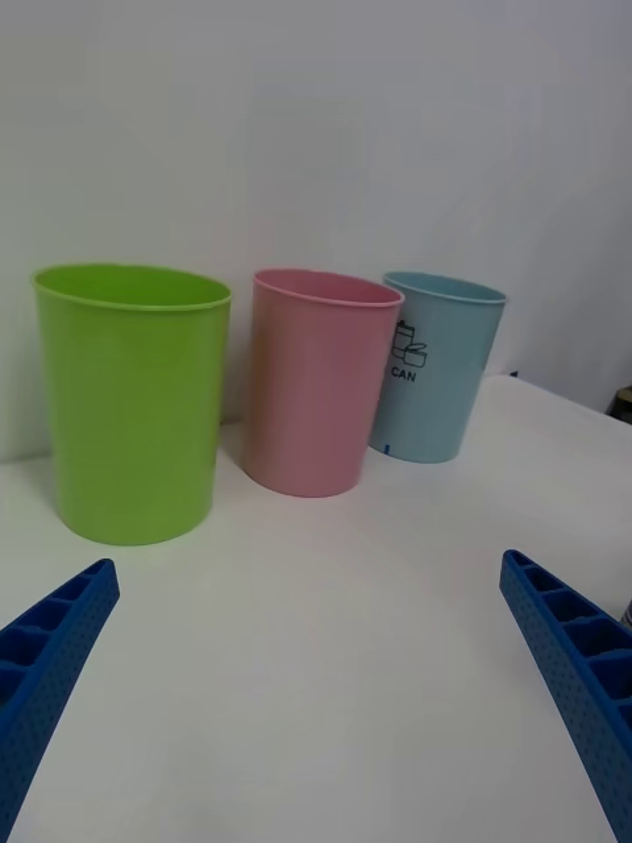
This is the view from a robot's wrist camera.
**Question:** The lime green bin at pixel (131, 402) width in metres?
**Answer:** 0.136 m.

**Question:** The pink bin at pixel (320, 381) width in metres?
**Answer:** 0.137 m.

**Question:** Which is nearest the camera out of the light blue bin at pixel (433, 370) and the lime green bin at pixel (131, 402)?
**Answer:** The lime green bin.

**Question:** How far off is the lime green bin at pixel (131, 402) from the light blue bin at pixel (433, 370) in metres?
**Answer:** 0.350 m.

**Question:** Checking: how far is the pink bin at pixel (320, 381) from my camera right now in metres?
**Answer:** 0.492 m.

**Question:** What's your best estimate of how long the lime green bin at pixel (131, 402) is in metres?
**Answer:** 0.258 m.

